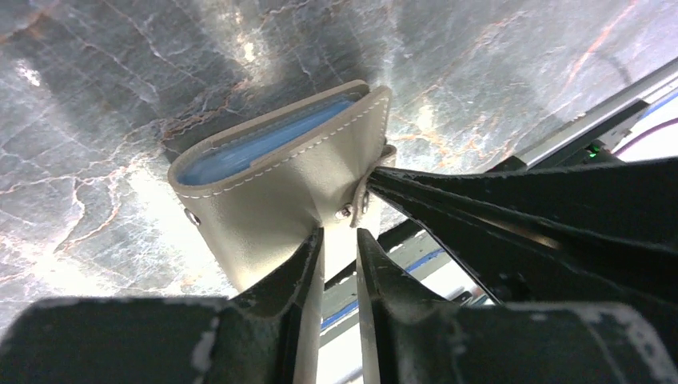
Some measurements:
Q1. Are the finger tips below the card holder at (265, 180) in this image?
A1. Yes.

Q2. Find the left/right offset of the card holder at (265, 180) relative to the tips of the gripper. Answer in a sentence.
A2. The left/right displacement of the card holder at (265, 180) relative to the tool tip is 0.9 inches left.

